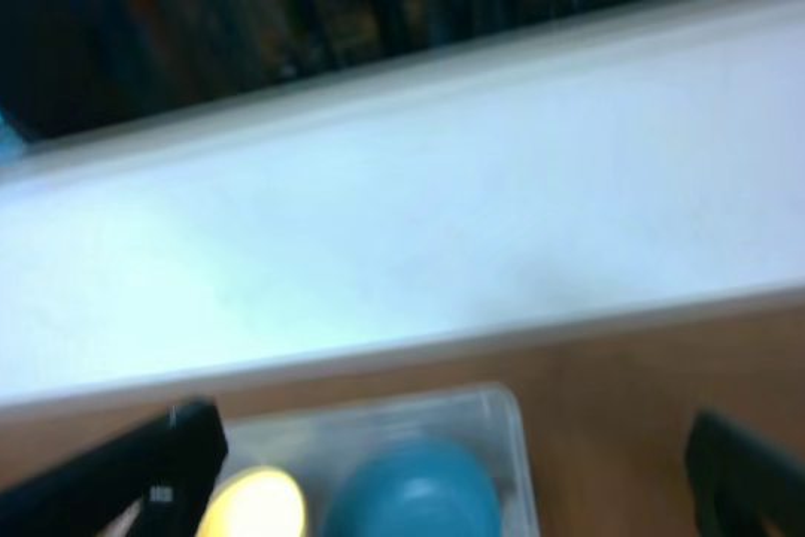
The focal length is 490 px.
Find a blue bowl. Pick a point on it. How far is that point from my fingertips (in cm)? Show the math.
Where the fingertips would meet: at (446, 444), depth: about 9.5 cm
Blue bowl: at (419, 492), depth: about 48.2 cm
Ahead = object depth - fingertip depth = 48.2 - 9.5 = 38.7 cm
Right of the fingertips: about -2.7 cm
Down from the fingertips: about 19.1 cm
Distance = sqrt(ahead^2 + right^2 + down^2) = sqrt(38.7^2 + (-2.7)^2 + 19.1^2) = 43.2 cm
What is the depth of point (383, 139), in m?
0.519
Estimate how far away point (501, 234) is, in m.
0.590
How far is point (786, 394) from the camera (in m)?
0.556
